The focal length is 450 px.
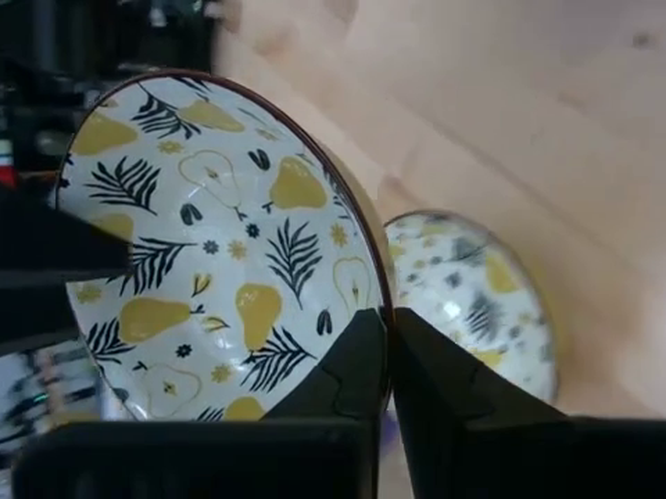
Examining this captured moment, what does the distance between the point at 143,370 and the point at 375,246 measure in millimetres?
107

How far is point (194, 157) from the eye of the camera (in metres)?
0.146

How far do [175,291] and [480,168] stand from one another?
0.172m

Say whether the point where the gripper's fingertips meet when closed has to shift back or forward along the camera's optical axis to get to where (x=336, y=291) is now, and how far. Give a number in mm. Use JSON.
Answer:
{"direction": "forward", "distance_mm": 34}

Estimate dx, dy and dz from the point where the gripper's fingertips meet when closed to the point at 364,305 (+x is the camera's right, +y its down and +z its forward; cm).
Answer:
(-0.4, -0.4, 2.4)

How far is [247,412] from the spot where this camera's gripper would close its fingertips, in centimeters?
7.6

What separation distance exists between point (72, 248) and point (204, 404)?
0.070 m

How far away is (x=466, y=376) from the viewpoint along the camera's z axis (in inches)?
2.74

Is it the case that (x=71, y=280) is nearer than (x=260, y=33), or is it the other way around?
(x=71, y=280)

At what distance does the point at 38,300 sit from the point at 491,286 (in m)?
0.209

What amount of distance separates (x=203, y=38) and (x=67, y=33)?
127 millimetres

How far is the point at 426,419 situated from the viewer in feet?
0.241

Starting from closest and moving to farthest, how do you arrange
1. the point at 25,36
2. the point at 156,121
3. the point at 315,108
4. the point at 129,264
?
the point at 156,121 < the point at 129,264 < the point at 315,108 < the point at 25,36

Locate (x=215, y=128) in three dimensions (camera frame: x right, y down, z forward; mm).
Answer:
(-35, -36, 135)

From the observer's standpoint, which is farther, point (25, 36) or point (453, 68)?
point (25, 36)

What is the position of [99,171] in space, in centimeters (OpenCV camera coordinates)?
(-7.7, -2.6, 15.1)

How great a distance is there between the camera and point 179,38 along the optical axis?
1.568 feet

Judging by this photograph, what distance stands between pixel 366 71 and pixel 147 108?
0.206m

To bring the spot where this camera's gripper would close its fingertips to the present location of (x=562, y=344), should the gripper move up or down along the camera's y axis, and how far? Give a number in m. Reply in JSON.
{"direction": "down", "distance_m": 0.028}

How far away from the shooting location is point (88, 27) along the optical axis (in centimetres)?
40.8

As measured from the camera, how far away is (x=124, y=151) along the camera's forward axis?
0.147 m

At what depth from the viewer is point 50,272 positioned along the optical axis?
14.6cm

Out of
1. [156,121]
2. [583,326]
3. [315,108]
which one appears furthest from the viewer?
[315,108]

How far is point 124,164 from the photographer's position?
14.9cm

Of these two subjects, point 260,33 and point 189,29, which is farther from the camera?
point 189,29

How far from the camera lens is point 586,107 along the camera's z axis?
0.198 meters

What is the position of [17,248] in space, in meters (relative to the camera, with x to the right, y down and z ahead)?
(-0.099, 0.000, 0.143)
